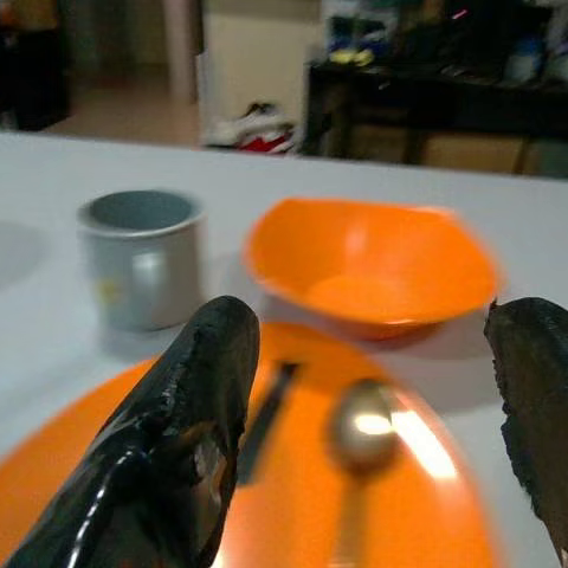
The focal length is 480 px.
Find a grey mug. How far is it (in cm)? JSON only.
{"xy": [134, 298], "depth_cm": 30.7}
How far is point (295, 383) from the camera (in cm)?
27.7
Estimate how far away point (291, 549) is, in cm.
20.2
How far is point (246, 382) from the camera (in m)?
0.094
